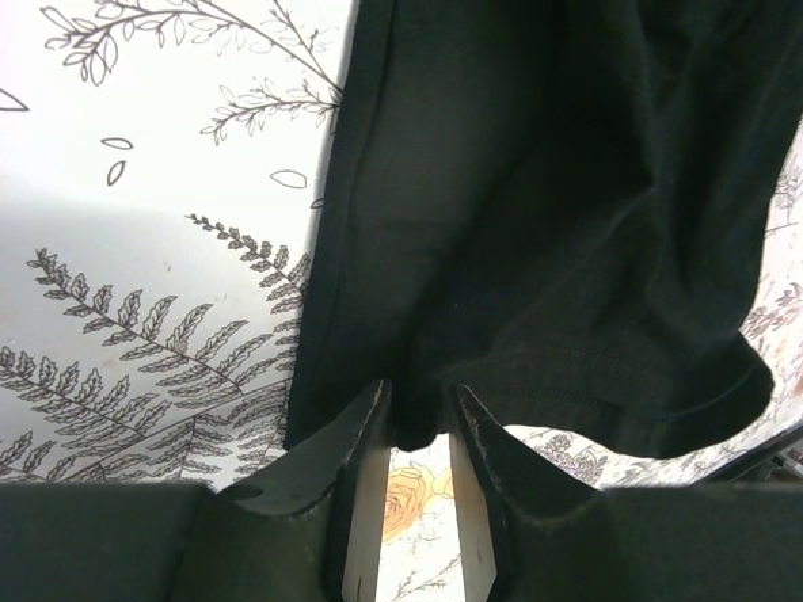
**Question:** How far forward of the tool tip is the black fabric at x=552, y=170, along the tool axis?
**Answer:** Approx. 4.4 centimeters

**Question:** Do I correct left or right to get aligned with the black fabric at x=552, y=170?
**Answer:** Right

